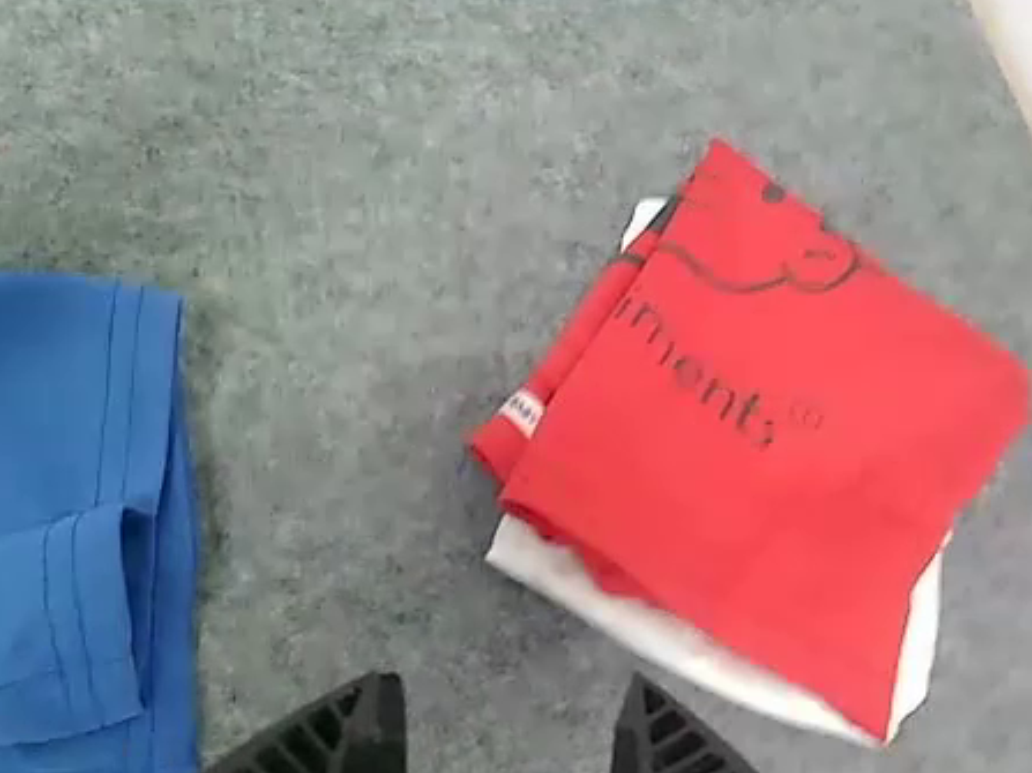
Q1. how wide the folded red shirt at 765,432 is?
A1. 14.5 centimeters

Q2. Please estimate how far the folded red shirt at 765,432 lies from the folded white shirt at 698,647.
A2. 7.7 centimeters

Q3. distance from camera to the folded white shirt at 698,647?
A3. 34.3 centimeters

